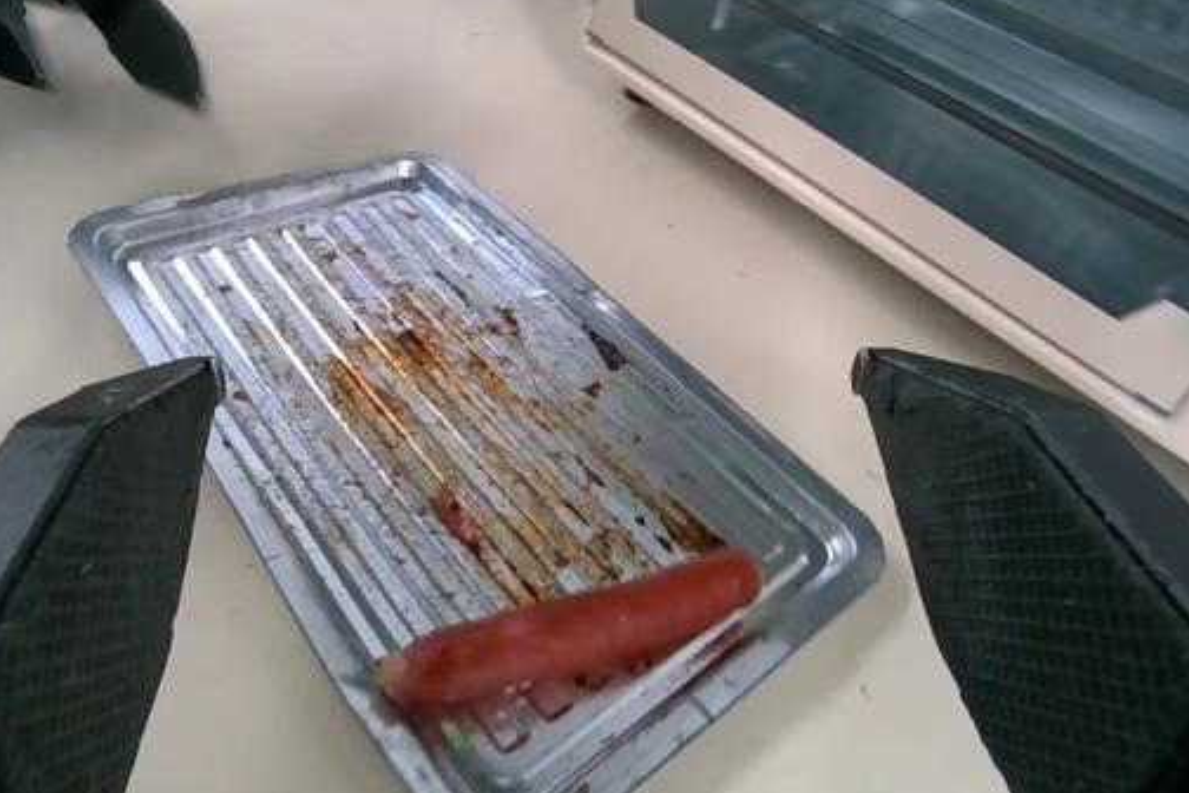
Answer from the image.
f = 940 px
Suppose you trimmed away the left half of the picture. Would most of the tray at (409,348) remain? no
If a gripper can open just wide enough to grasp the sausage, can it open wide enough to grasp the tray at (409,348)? no
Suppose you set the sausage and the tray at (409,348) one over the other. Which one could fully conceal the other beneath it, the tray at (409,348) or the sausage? the tray
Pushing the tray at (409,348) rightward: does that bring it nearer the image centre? yes
